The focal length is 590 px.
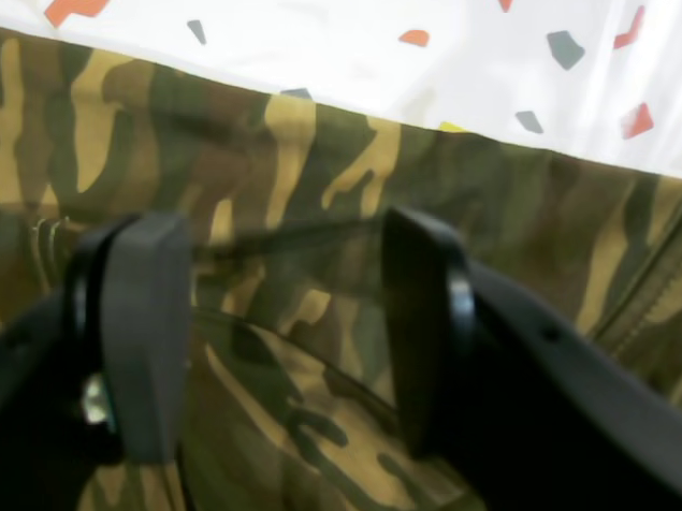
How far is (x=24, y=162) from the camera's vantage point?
172mm

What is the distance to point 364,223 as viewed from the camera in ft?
0.55

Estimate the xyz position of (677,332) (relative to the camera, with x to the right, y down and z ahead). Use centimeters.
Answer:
(8.8, 2.0, 16.5)

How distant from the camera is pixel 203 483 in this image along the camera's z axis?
0.564 feet

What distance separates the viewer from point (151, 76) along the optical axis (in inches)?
6.49

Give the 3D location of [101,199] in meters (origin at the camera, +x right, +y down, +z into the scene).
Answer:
(-0.073, -0.017, 0.172)

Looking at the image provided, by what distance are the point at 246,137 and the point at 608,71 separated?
3.78 inches

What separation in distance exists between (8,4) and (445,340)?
0.16m

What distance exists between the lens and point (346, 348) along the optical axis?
172 millimetres

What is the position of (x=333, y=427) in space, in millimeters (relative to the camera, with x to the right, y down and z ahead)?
(-3, 50, 172)

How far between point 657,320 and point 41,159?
18.1cm

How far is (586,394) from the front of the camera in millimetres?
68

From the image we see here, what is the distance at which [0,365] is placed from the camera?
0.232 ft

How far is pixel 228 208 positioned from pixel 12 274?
0.07 m

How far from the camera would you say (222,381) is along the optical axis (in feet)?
0.56

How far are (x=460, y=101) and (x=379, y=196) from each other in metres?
0.03

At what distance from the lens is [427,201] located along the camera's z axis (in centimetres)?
16.6

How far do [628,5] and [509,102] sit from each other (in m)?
0.04
